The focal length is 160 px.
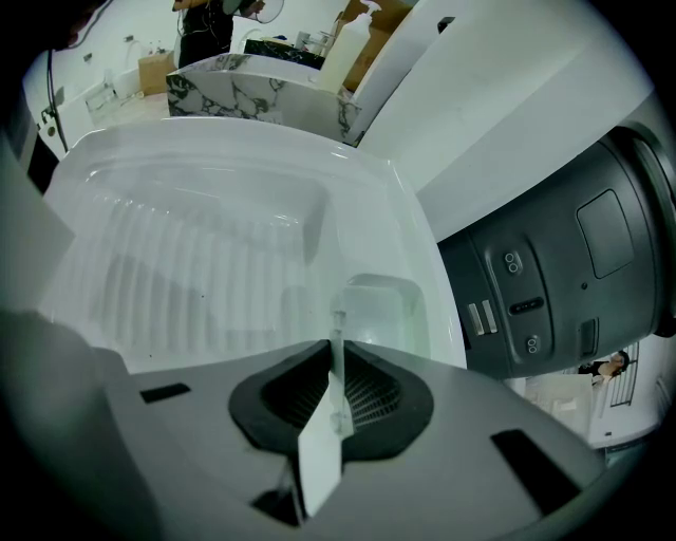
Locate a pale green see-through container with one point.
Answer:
[378,306]

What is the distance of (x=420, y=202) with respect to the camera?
0.217 meters

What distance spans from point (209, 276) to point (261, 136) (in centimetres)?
15.5

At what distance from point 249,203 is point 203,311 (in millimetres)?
119

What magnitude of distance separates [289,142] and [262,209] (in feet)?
0.274

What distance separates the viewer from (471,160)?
0.456ft

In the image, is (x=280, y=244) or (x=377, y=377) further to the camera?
(x=280, y=244)

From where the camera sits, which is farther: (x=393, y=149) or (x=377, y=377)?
(x=393, y=149)

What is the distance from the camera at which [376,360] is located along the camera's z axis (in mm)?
76

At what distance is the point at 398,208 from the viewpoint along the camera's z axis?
0.596 ft

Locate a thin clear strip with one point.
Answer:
(337, 328)

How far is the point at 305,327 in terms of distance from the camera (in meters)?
0.155

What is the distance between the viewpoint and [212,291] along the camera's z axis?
12.2cm

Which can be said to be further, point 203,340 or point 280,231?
point 280,231

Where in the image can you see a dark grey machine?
(570,263)

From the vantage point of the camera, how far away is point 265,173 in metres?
0.138

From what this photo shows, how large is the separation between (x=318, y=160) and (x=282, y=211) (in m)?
0.073

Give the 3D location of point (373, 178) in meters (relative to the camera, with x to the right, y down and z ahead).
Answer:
(0.046, -0.114, 0.190)

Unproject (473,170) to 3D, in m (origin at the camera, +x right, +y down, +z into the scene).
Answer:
(0.180, -0.126, 0.154)

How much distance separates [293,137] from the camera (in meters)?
0.151
